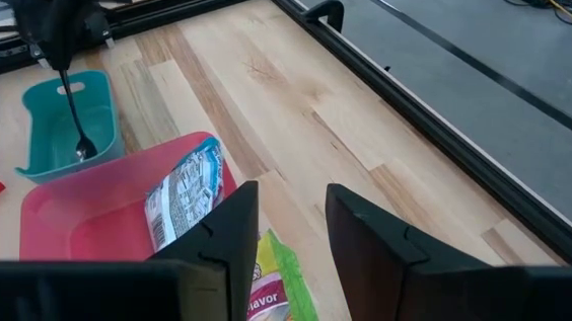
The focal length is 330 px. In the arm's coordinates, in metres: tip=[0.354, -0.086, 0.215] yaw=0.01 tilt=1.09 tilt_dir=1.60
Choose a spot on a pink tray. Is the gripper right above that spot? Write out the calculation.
Pink tray: at (83, 214)
Going straight down, the gripper lands at: (286, 307)
Offset right in the image ≈ -0.210 m
Offset up in the image ≈ 0.115 m
Image right, in the arm's axes = (cos(yaw), sin(yaw)) = (cos(0.01), sin(0.01)) = (1.000, 0.010)
Image up, in the arm's axes = (-sin(yaw), cos(yaw)) = (-0.010, 1.000)
Move = offset right × image right + offset up × image up = -0.210 × (1.000, 0.010) + 0.115 × (-0.010, 1.000) = (-0.211, 0.113) m
Target = tip + move = (0.354, -0.086) + (-0.211, 0.113) = (0.143, 0.027) m
Length of the move = √((-0.211)² + 0.113²) = 0.239 m
Lined up (within 0.02 m)? 0.239 ≥ 0.02, so no
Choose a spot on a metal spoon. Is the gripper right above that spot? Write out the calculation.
Metal spoon: at (85, 149)
Going straight down, the gripper lands at: (286, 307)
Offset right in the image ≈ -0.223 m
Offset up in the image ≈ 0.188 m
Image right, in the arm's axes = (cos(yaw), sin(yaw)) = (cos(0.01), sin(0.01)) = (1.000, 0.010)
Image up, in the arm's axes = (-sin(yaw), cos(yaw)) = (-0.010, 1.000)
Move = offset right × image right + offset up × image up = -0.223 × (1.000, 0.010) + 0.188 × (-0.010, 1.000) = (-0.225, 0.186) m
Target = tip + move = (0.354, -0.086) + (-0.225, 0.186) = (0.129, 0.100) m
Length of the move = √((-0.225)² + 0.186²) = 0.292 m
Lined up (within 0.02 m)? 0.292 ≥ 0.02, so no
